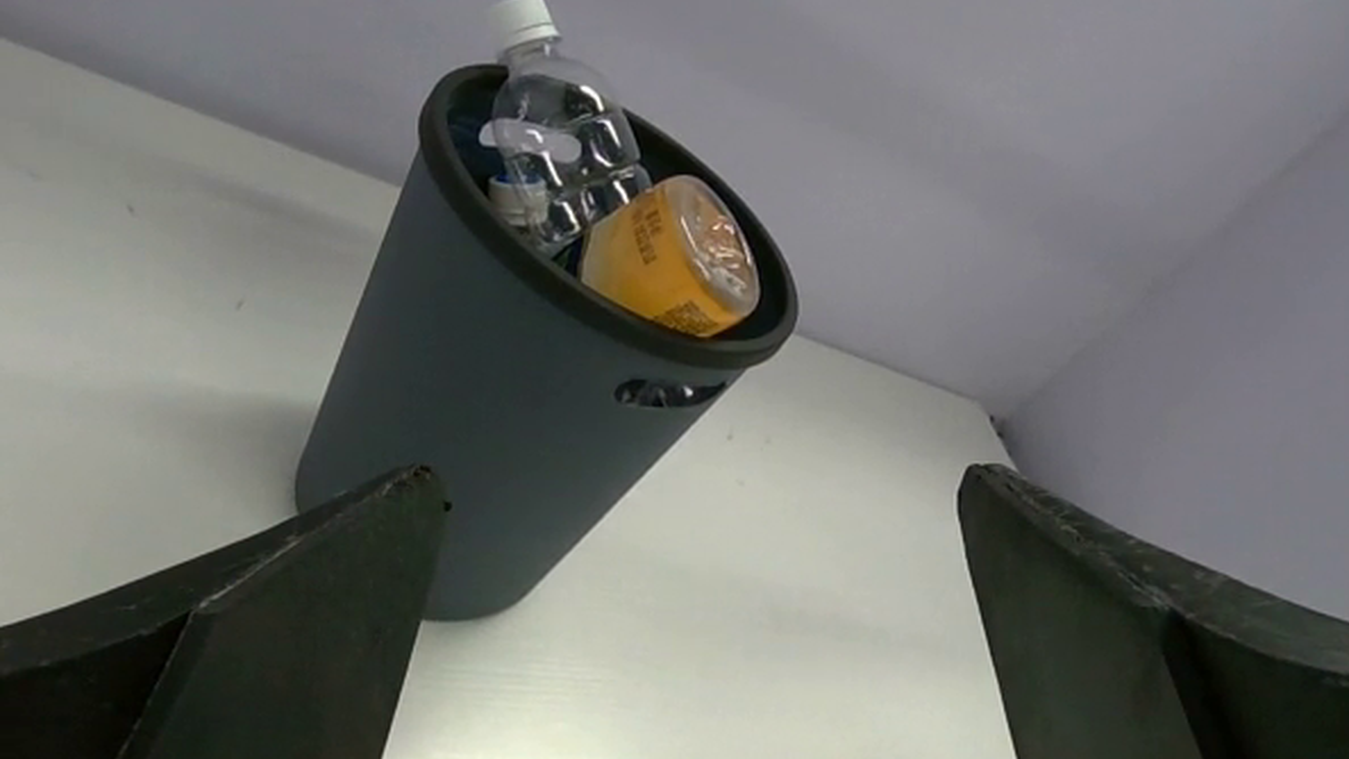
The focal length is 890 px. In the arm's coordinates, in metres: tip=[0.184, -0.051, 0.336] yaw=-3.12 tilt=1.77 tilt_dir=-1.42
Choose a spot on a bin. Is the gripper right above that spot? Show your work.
Bin: at (514, 437)
Where the gripper would land: below the picture
Offset right in the picture ≈ 0.004 m
Offset up in the picture ≈ 0.170 m
Picture right, in the arm's axes = (cos(yaw), sin(yaw)) = (cos(-3.12), sin(-3.12)) = (-1.000, -0.022)
Picture up, in the arm's axes = (-sin(yaw), cos(yaw)) = (0.022, -1.000)
Move = offset right × picture right + offset up × picture up = 0.004 × (-1.000, -0.022) + 0.170 × (0.022, -1.000) = (0.000, -0.170) m
New position = tip + move = (0.184, -0.051) + (0.000, -0.170) = (0.184, -0.221) m
Length of the move = √(0.000² + (-0.170)²) = 0.170 m
Lined up (within 0.02 m)? 0.170 ≥ 0.02, so no
